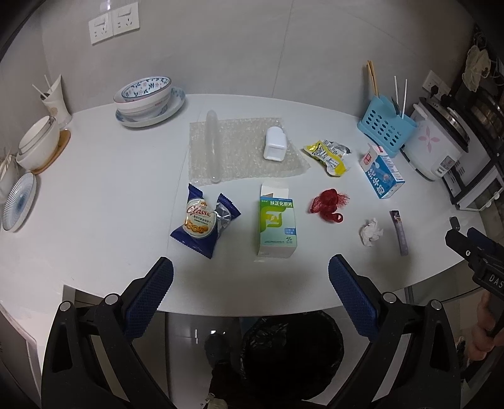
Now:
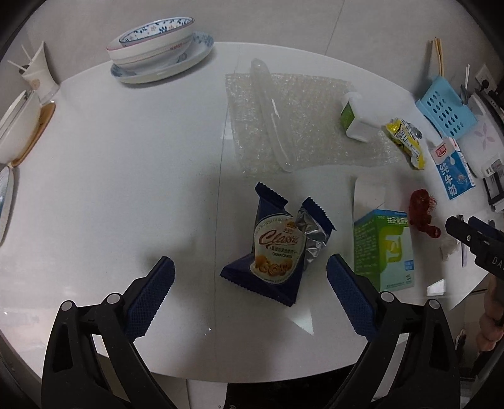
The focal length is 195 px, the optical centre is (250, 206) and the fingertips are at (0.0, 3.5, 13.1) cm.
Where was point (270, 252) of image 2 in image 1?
[193, 218]
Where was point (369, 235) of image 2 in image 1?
[259, 214]
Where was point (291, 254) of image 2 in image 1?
[207, 222]
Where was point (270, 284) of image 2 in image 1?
[193, 237]
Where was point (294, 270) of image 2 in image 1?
[209, 233]
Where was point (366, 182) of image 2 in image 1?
[271, 185]
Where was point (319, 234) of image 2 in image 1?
[229, 216]
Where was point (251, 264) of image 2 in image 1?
[183, 225]
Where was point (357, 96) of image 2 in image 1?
[275, 129]
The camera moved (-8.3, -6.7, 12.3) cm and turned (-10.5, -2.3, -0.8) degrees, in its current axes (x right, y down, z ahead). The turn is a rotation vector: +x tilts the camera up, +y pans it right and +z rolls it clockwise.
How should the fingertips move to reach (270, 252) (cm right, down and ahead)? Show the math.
Same point in image 1: (193, 218)
Lens distortion: small
Without the rotation = (193, 218) rotated by (10.5, 2.3, 0.8) degrees = (201, 181)
Disparity in y = 181 − 252 = -71 px
Pixels from centre = 181 − 206 = -25 px
Depth = (focal length × move down − pixels from centre × move ahead) / disparity = (195 × (-6.7) − (-25) × 12.3) / (-71) = (-1306.5 − (-307.5)) / (-71) = -999 / (-71) = 14.1 cm
Right of the camera = (x − centre x) × depth / focal length = (270 − 250) × 14.1 / 195 = 1.4 cm
Down from the camera = (y − centre y) × depth / focal length = (252 − 206) × 14.1 / 195 = 3.3 cm
Offset = (right, down, depth) − fingertips = (1.4, 3.3, 14.1) − (0.0, 3.5, 13.1) = (1.4, -0.2, 1.0) cm
Between the fingers? maybe
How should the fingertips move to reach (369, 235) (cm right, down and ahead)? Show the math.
Same point in image 1: (259, 214)
Lens distortion: too large to triangulate
Depth by eye ≈ 15.0 cm
Right of the camera ≈ 10.7 cm
Down from the camera ≈ 2.6 cm
Offset = (right, down, depth) − fingertips = (10.7, 2.6, 15.0) − (0.0, 3.5, 13.1) = (10.7, -0.9, 1.9) cm
Between the fingers? no
